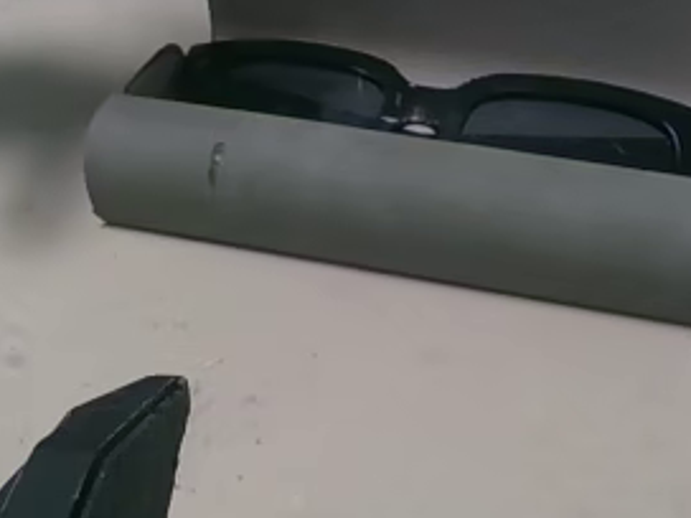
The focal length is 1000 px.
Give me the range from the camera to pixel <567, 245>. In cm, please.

22.3 centimeters

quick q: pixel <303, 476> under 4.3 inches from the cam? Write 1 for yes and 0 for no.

0

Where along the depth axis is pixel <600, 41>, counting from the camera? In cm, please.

26.0 centimeters

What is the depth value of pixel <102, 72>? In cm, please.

30.6 centimeters

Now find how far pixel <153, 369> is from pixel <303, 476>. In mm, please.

43 millimeters

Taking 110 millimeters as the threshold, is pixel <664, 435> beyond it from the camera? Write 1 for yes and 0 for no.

1

